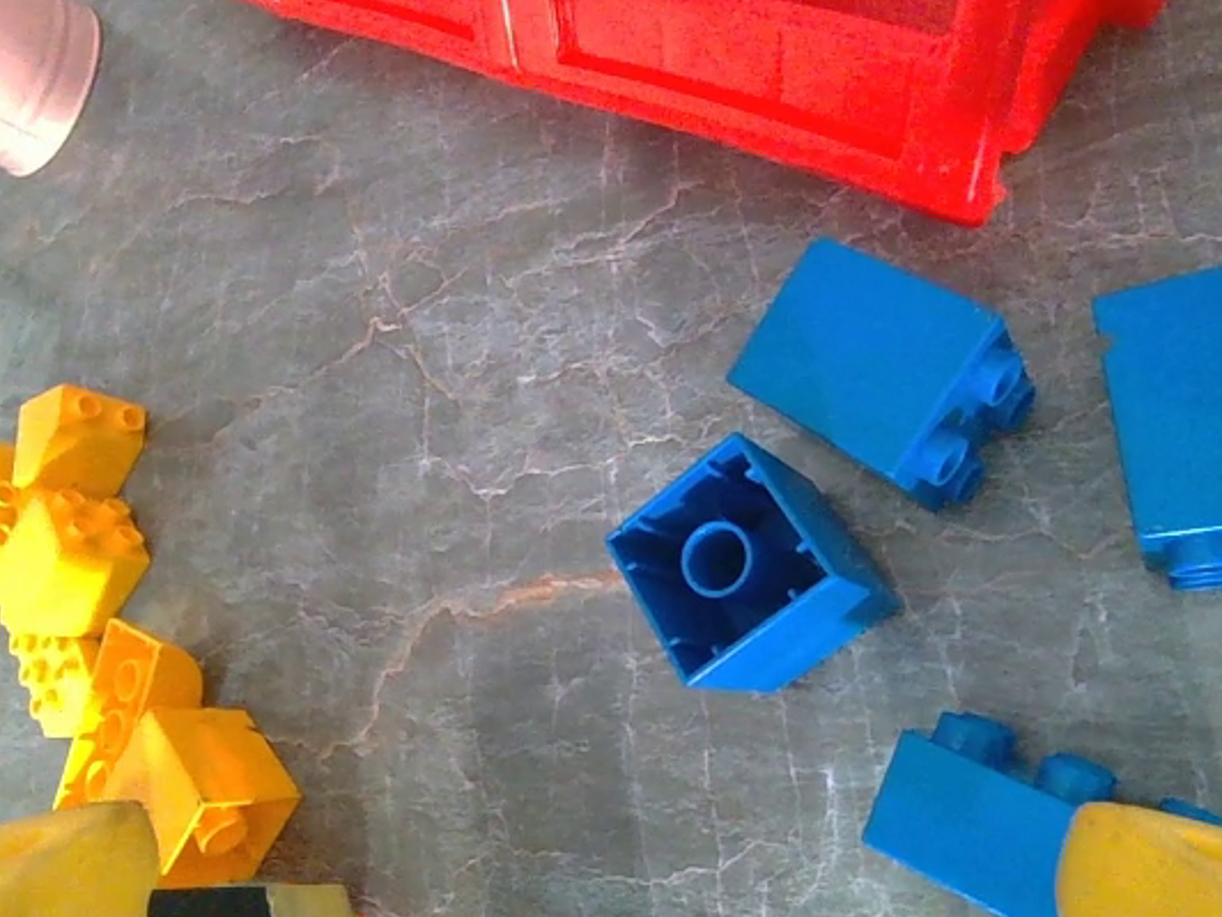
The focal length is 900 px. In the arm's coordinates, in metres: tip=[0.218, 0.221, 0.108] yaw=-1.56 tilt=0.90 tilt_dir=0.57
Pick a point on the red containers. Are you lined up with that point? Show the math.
Red containers: at (782, 60)
Going straight down, the gripper lands at: (887, 804)
Gap right in the image ≈ 0.006 m, ignoring height (the point only appears left of the landing spot because of the viewpoint)
Gap up in the image ≈ 0.134 m
Image right, in the arm's axes = (cos(yaw), sin(yaw)) = (cos(-1.56), sin(-1.56)) = (0.011, -1.000)
Image up, in the arm's axes = (-sin(yaw), cos(yaw)) = (1.000, 0.011)
Move = gap right × image right + gap up × image up = 0.006 × (0.011, -1.000) + 0.134 × (1.000, 0.011) = (0.134, -0.005) m
Goal = tip + move = (0.218, 0.221) + (0.134, -0.005) = (0.352, 0.216) m
Distance to move = √(0.134² + (-0.005)²) = 0.134 m
Lined up (within 0.02 m)? 0.134 ≥ 0.02, so no
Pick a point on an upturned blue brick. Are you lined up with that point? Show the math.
Upturned blue brick: at (747, 564)
Going straight down, the gripper lands at: (887, 804)
Gap right in the image ≈ -0.007 m
Gap up in the image ≈ 0.040 m
Image right, in the arm's axes = (cos(yaw), sin(yaw)) = (cos(-1.56), sin(-1.56)) = (0.011, -1.000)
Image up, in the arm's axes = (-sin(yaw), cos(yaw)) = (1.000, 0.011)
Move = gap right × image right + gap up × image up = -0.007 × (0.011, -1.000) + 0.040 × (1.000, 0.011) = (0.040, 0.007) m
Goal = tip + move = (0.218, 0.221) + (0.040, 0.007) = (0.258, 0.228) m
Distance to move = √(0.040² + 0.007²) = 0.041 m
Lined up (within 0.02 m)? 0.041 ≥ 0.02, so no
